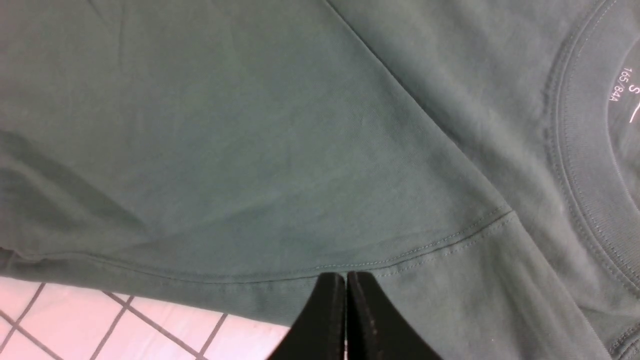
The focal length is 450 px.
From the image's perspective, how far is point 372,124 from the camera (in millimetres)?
236

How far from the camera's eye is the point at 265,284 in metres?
0.234

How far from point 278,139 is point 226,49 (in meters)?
0.060

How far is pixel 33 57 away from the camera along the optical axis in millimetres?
271

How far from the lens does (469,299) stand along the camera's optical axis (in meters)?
0.219

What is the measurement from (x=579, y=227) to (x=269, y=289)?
0.509 ft

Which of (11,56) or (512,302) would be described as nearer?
(512,302)

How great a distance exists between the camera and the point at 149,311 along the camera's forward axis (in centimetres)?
24.9

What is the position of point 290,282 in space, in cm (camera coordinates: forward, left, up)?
(23.1, 2.0, -4.8)

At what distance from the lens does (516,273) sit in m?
0.216

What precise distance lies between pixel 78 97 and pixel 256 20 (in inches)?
4.43

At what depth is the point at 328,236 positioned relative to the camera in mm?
232

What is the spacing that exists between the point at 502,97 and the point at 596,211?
71 millimetres

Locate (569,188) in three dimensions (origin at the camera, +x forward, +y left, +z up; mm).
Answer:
(220, -116, 0)

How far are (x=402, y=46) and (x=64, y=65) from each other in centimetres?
19.6

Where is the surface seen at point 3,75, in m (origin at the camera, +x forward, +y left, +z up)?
(0.272, 0.196, 0.068)

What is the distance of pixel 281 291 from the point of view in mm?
231

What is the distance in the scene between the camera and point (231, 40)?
0.831 feet

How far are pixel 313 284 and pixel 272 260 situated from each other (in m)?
0.025
